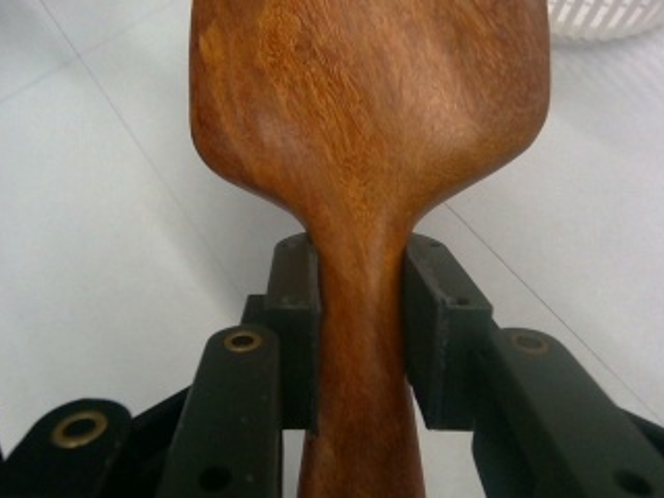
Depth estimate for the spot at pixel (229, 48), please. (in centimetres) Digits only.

8.9

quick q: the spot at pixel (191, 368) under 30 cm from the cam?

yep

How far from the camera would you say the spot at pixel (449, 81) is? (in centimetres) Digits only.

8.5

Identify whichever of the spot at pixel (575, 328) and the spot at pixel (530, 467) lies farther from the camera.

spot at pixel (575, 328)

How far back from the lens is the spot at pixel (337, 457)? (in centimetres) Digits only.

8.4

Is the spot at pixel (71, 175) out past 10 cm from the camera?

yep

